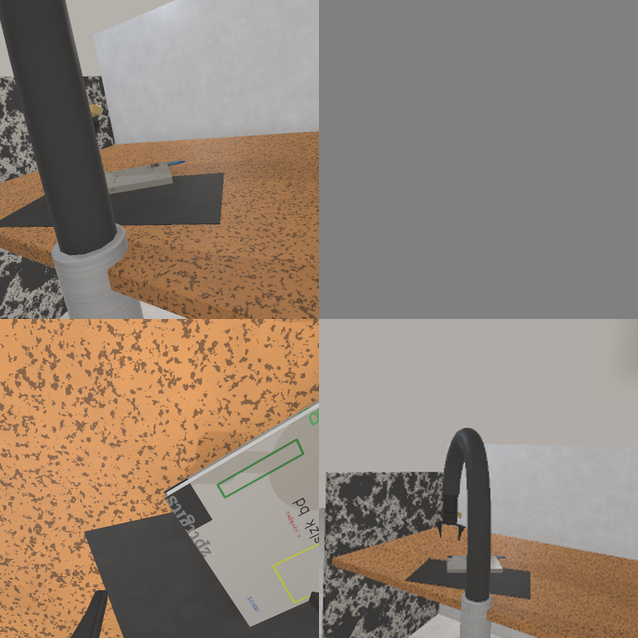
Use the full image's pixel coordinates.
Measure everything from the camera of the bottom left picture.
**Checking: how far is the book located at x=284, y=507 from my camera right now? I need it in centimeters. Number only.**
16.5

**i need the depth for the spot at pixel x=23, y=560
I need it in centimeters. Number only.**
19.1

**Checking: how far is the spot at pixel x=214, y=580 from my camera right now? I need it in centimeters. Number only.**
19.9

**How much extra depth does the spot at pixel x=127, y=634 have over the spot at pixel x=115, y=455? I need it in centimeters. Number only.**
4.9

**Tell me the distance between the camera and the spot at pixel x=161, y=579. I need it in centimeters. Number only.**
19.8

